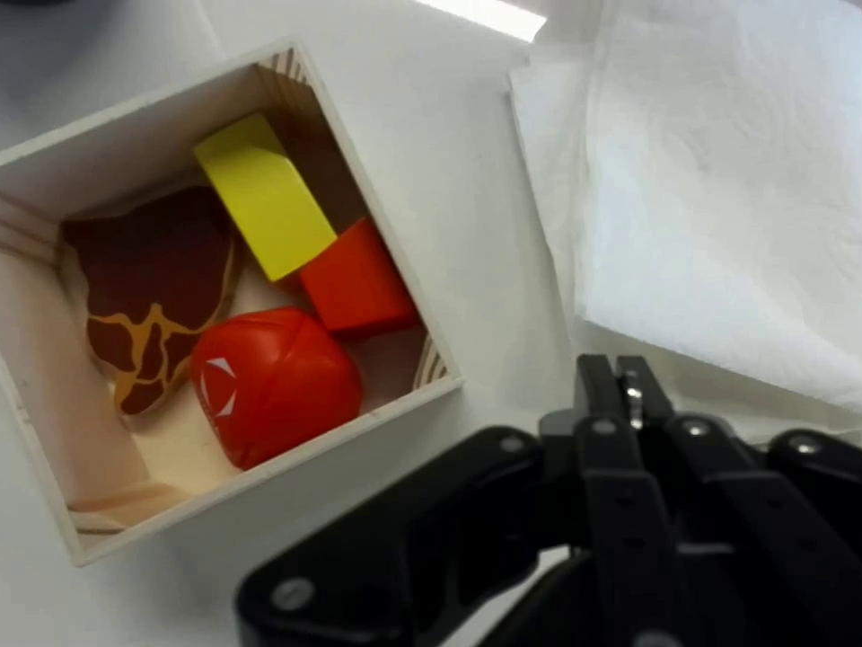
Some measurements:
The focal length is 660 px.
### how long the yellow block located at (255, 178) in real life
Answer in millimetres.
59 millimeters end to end.

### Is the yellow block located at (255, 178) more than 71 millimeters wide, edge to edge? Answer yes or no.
no

